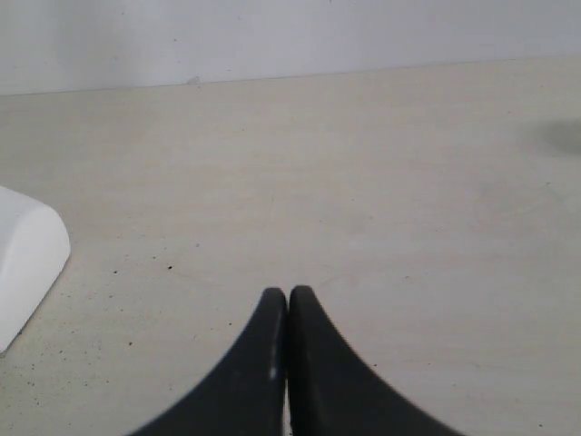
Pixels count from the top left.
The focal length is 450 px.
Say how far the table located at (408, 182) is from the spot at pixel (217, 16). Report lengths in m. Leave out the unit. 0.362
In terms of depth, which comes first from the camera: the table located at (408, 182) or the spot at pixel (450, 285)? spot at pixel (450, 285)
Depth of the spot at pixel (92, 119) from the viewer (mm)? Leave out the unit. 625
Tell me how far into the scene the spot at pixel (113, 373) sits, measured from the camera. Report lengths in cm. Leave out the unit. 30.2
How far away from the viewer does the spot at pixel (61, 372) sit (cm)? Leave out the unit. 30.8
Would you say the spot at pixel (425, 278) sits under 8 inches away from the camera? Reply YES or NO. NO
